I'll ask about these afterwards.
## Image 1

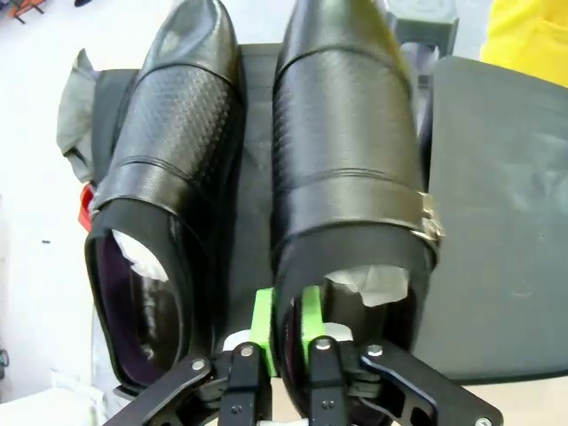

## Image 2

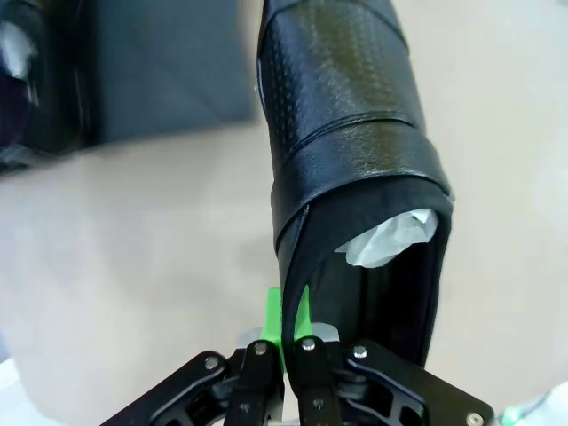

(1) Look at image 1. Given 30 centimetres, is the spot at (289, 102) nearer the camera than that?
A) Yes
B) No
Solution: A)
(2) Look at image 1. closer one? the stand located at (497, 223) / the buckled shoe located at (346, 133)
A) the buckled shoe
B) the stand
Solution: A)
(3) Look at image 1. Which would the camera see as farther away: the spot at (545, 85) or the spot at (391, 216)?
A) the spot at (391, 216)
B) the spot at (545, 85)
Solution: B)
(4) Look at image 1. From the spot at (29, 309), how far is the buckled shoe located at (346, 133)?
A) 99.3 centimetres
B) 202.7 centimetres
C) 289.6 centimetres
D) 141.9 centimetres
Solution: B)
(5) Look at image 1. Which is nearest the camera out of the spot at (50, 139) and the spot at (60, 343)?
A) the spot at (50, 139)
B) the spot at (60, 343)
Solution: B)
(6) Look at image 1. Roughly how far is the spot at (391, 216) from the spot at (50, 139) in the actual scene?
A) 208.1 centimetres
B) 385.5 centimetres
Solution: A)
